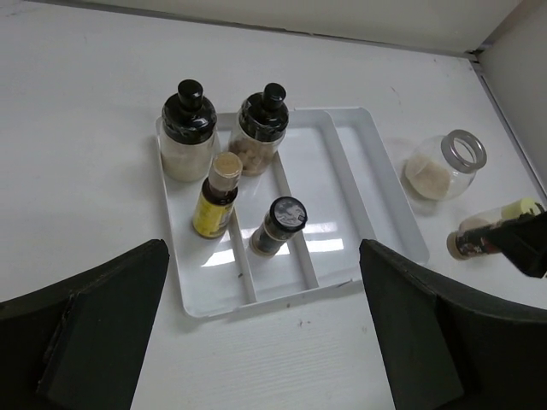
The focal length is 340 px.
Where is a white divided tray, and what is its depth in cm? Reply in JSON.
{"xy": [331, 164], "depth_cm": 52.5}
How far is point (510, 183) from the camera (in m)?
0.643
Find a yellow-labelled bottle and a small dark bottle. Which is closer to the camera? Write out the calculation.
Yellow-labelled bottle: at (219, 188), depth ≈ 31.1 cm
Small dark bottle: at (285, 218), depth ≈ 34.5 cm
Comparison: 31.1 < 34.5
Closer to the camera: yellow-labelled bottle
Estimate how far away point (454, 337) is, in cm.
7.1
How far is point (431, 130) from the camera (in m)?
0.637
